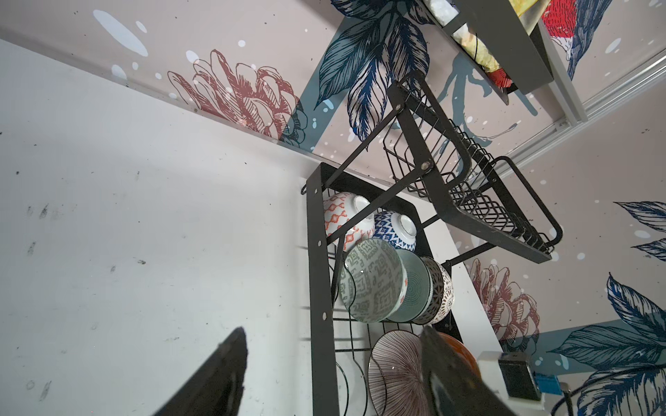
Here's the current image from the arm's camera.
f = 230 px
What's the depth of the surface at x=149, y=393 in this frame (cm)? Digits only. 21.5
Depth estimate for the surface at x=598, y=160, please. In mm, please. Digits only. 578
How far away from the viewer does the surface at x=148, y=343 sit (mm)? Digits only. 231
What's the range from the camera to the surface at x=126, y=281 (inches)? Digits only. 9.7
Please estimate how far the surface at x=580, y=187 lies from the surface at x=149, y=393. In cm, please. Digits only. 91.2
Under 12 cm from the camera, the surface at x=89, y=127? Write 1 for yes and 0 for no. 0
